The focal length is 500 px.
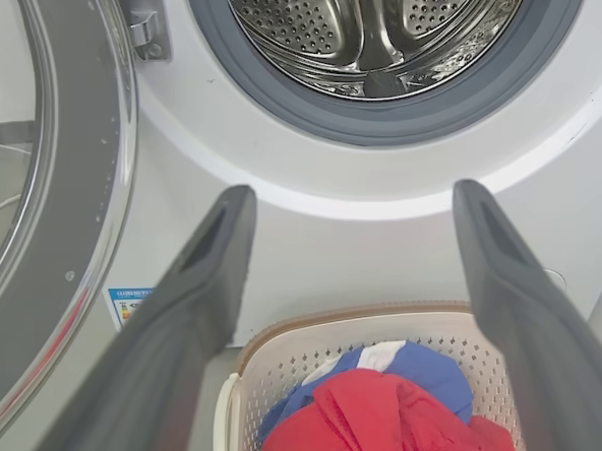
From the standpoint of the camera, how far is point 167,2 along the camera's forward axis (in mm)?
406

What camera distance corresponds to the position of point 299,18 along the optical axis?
0.770 metres

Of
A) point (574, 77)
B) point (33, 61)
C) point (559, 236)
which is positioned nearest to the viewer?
point (33, 61)

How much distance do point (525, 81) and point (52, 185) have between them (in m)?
0.394

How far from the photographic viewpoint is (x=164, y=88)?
454 millimetres

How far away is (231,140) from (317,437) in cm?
28.4

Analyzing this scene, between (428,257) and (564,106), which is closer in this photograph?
(564,106)

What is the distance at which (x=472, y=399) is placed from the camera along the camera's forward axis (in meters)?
0.569

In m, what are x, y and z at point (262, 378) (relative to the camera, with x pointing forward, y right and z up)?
(0.535, -0.036, -0.152)

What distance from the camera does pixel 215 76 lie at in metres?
0.447

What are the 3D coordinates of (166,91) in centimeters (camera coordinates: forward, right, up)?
(45.6, -11.9, 11.9)

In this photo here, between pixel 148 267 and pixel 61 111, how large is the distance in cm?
27.8

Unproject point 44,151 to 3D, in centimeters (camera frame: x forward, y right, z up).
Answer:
(32.3, -15.4, 4.6)

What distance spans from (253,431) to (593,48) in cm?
48.8

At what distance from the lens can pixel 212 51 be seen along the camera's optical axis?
0.432 metres

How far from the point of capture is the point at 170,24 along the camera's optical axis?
0.418 m

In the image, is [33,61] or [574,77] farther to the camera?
[574,77]

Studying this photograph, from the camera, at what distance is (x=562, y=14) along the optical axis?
396 mm

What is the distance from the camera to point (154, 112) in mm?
459

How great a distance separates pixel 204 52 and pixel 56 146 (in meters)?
0.162

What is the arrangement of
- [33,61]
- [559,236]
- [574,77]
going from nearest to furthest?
[33,61]
[574,77]
[559,236]

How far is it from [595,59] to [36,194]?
46.5cm

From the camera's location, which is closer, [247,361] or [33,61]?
[33,61]
